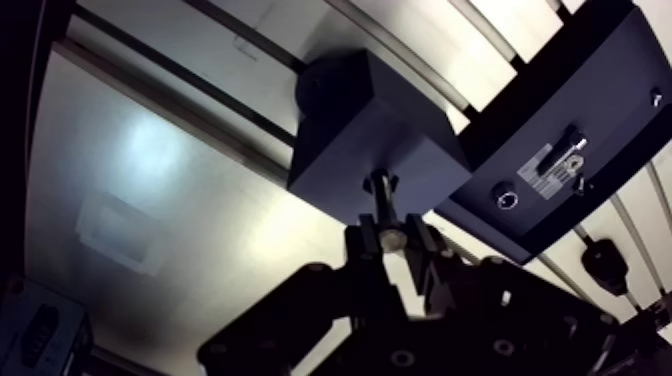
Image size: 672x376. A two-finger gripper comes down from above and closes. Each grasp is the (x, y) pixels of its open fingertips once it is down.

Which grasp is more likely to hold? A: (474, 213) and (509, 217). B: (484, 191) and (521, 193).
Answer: B

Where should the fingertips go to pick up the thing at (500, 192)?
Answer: [[483, 172], [521, 212]]

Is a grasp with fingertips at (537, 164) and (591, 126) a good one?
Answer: No

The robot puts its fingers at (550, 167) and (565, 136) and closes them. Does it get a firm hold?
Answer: No

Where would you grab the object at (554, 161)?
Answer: [[547, 144], [568, 159]]

